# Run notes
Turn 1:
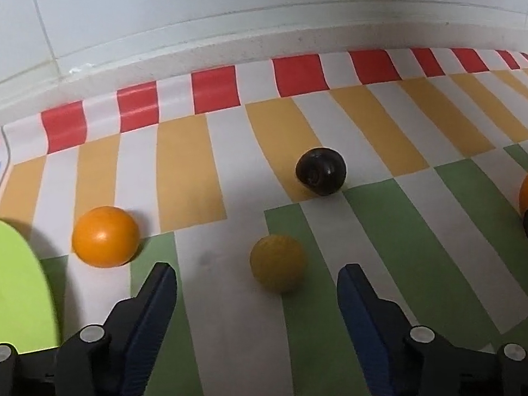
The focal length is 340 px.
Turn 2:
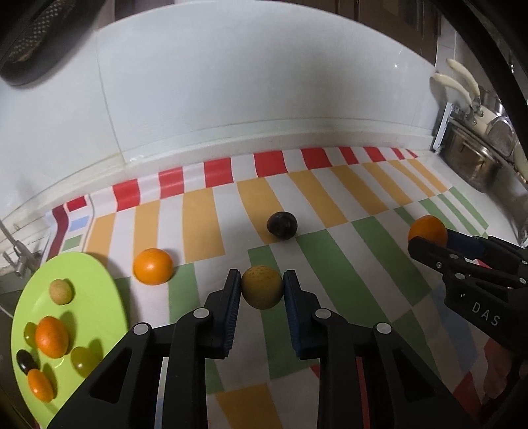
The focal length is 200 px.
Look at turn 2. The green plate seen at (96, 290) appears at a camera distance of 13.1 cm.
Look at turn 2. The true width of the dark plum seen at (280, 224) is 2.9 cm.
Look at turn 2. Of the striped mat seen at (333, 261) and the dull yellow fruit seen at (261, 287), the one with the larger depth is the striped mat.
